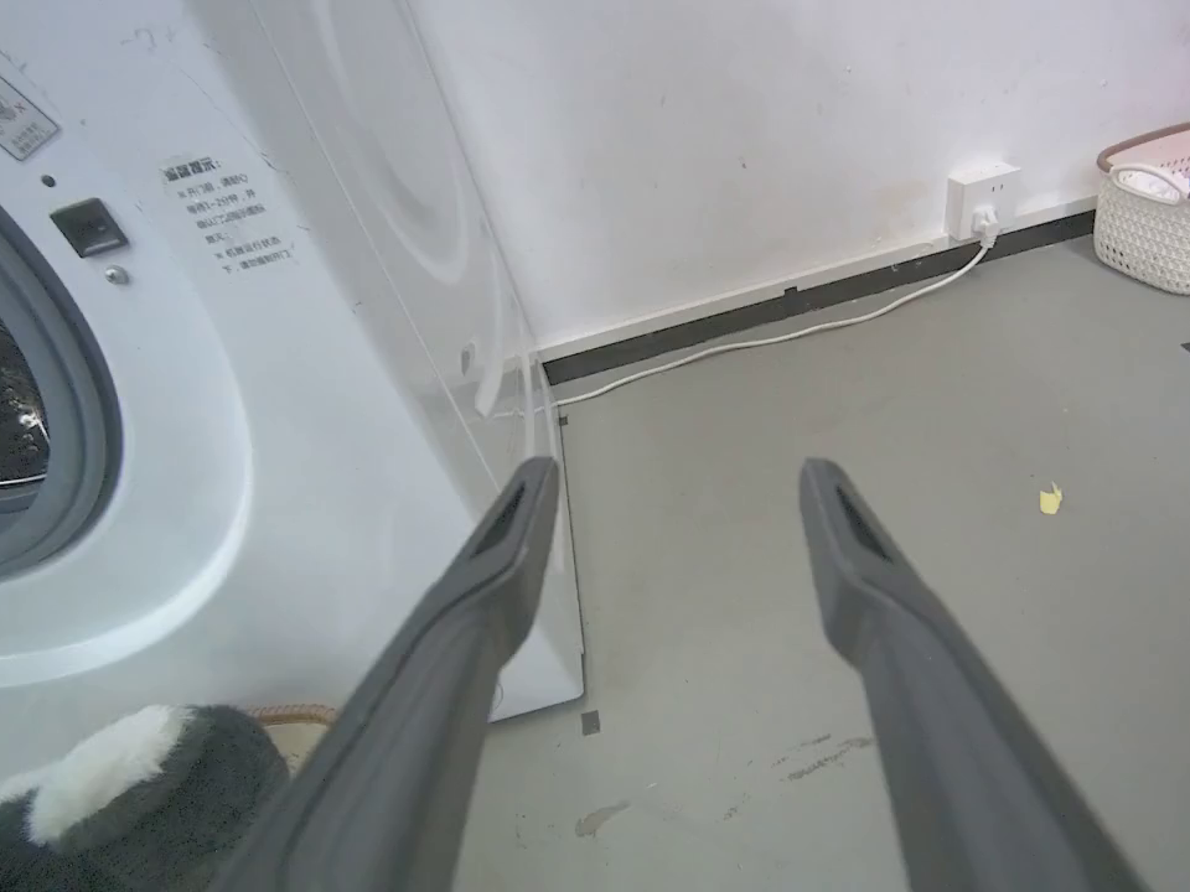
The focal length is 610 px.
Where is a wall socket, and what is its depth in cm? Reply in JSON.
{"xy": [986, 187], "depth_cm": 85.3}
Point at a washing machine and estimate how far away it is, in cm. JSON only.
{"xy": [213, 406], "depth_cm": 31.6}
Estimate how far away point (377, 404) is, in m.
0.312
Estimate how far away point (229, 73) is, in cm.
22.0
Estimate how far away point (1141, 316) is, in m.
0.791
